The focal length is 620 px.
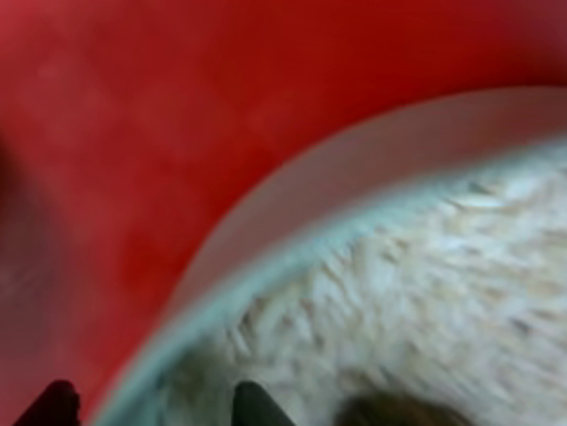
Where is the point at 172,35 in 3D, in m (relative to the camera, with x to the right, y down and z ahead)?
(-0.016, -0.026, 0.089)

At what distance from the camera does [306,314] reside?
0.109 m

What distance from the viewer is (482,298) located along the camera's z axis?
0.117 metres

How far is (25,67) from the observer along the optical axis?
0.088 m

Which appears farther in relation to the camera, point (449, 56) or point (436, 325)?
point (436, 325)

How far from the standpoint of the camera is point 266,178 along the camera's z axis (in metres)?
0.100

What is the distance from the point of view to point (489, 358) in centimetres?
12.3

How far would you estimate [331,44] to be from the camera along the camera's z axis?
3.63 inches

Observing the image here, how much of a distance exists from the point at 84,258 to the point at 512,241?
71 millimetres

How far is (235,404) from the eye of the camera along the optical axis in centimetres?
9.6

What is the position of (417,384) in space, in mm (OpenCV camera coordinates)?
(23, 31, 121)

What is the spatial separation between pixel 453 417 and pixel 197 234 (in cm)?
6.0

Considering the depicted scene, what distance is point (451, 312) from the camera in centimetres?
11.7

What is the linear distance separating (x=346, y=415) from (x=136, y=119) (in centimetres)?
6.6

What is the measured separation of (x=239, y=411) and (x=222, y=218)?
0.030 m

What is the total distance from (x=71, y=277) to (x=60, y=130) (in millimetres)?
27

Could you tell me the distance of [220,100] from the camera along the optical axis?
0.308 feet

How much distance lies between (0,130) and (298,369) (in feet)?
0.216

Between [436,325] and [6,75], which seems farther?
[436,325]

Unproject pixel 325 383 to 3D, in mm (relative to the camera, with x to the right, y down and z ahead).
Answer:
(7, 30, 116)
